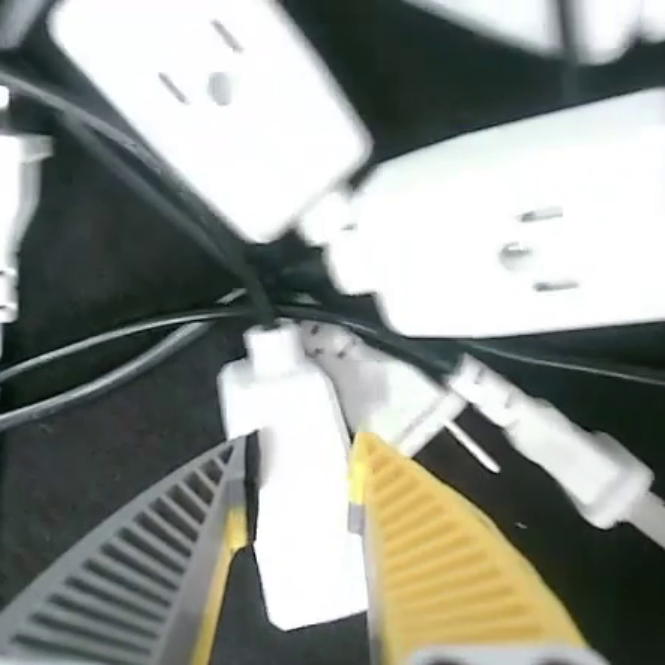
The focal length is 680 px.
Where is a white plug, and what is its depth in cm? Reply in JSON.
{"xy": [560, 221], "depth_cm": 10.7}
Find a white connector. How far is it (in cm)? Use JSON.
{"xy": [607, 481], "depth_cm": 14.4}
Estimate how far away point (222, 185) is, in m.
0.12
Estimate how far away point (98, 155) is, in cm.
13.2
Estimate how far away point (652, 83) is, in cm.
12.3
